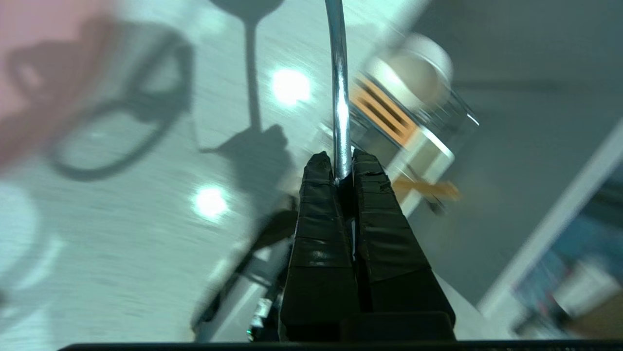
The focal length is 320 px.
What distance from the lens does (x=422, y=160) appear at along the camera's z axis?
575 mm

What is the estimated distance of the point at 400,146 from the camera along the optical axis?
0.56 metres

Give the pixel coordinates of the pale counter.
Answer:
(146, 243)

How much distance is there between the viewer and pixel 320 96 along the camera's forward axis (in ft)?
1.49

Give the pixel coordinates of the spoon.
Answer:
(338, 87)

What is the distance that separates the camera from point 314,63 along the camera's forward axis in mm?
451
